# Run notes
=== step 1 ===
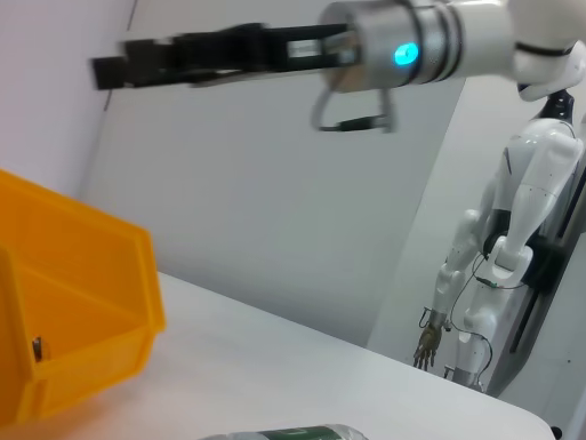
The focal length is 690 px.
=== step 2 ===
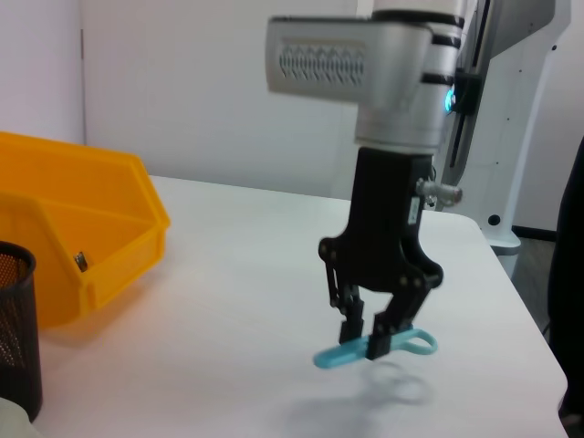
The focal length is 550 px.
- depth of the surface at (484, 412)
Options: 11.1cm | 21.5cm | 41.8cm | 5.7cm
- 41.8cm
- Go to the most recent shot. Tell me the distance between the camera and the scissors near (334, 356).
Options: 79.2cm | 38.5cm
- 38.5cm
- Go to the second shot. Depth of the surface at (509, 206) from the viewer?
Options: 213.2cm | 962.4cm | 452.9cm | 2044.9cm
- 213.2cm
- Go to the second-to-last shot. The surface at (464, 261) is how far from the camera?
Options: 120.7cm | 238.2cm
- 238.2cm
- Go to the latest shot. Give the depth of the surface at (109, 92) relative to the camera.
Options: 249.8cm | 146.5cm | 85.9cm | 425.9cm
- 85.9cm
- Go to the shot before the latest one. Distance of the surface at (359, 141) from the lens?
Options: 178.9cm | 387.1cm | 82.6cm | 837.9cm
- 82.6cm
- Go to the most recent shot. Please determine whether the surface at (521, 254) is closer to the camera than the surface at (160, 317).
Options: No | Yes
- No
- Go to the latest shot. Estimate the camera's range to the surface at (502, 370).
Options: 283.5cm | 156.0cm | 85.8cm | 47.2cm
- 47.2cm
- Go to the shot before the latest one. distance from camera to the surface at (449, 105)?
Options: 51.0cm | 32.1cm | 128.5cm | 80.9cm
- 80.9cm
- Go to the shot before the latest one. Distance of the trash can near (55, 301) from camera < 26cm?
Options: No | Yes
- No
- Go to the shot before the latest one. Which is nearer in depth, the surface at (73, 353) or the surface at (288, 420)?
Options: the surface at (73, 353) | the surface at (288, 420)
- the surface at (73, 353)
